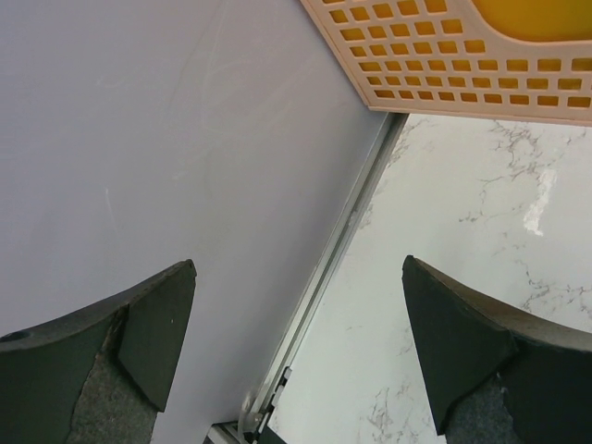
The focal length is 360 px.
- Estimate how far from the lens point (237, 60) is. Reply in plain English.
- The camera is 278 millimeters from point (237, 60).
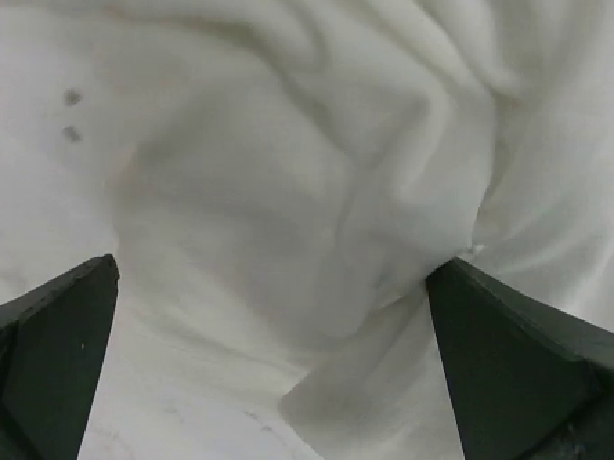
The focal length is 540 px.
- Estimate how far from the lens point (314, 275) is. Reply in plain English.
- The camera is 163 millimeters from point (314, 275).
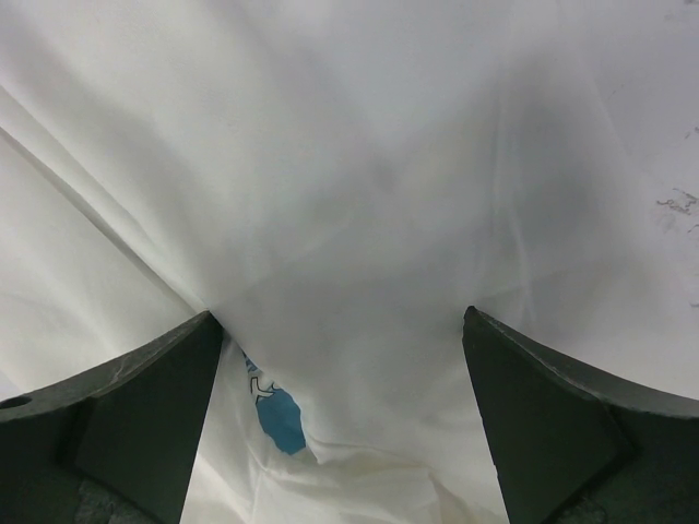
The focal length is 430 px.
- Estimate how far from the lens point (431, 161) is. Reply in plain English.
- The camera is 132 millimeters from point (431, 161).
